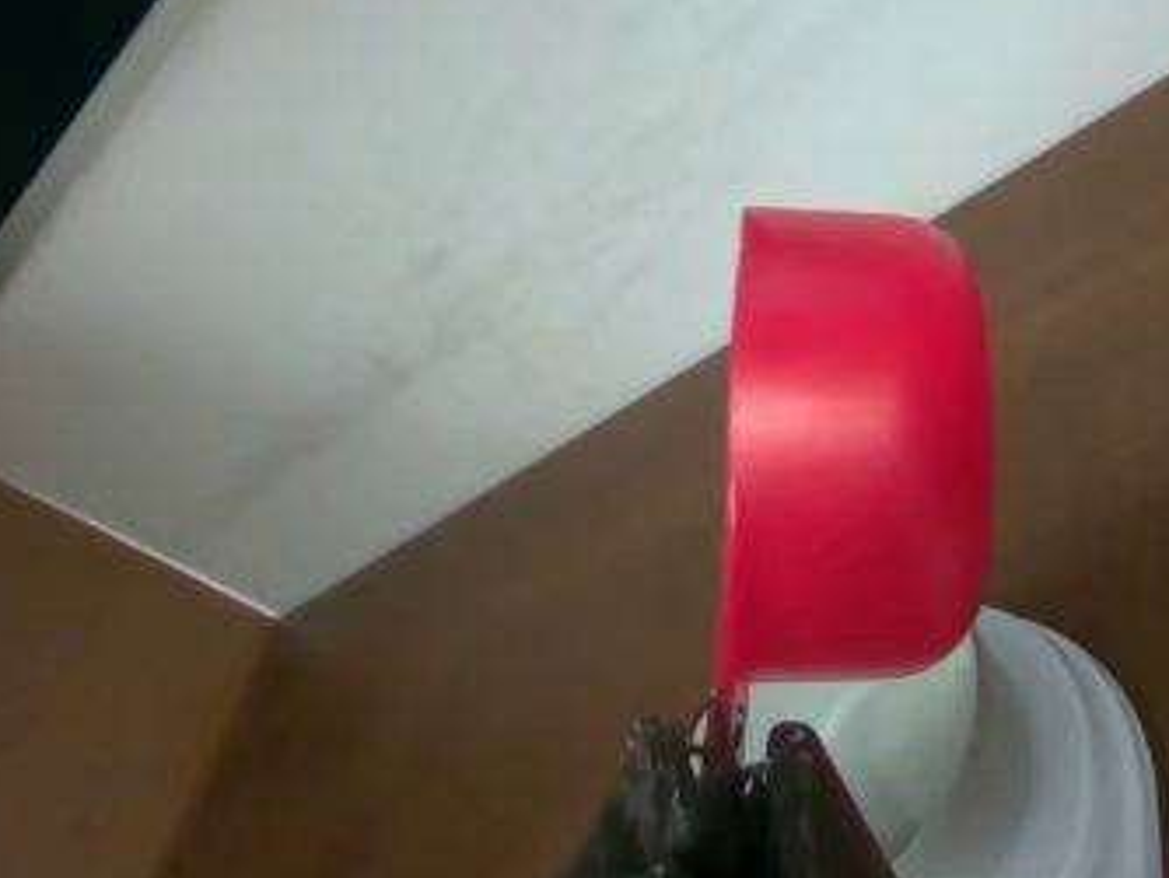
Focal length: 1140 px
width of the scoop at pixel [862, 480] in centimeters? Just the number.
2.4
Can u tell how long the scoop at pixel [862, 480] is
Measure in centimeters. Just the number.
4.4
